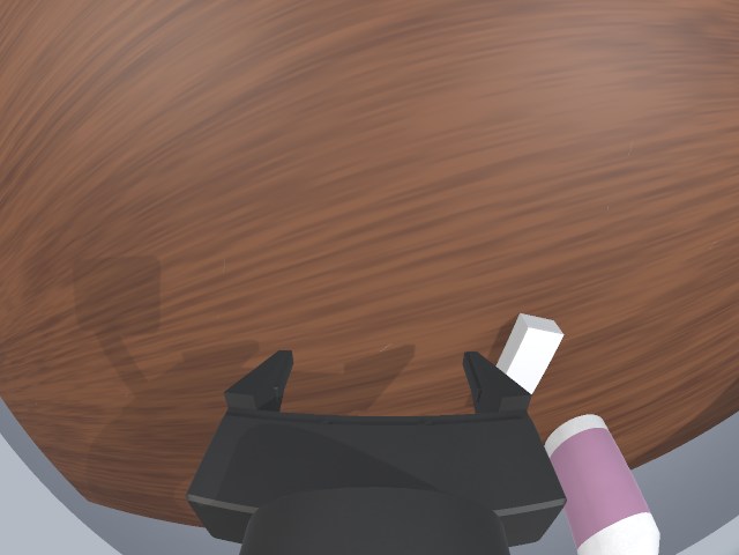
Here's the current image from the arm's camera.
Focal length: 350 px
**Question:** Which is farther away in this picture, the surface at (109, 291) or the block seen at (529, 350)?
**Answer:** surface at (109, 291)

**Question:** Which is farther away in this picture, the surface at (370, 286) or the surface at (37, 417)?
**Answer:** surface at (37, 417)

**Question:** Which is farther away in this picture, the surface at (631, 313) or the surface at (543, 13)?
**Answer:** surface at (631, 313)

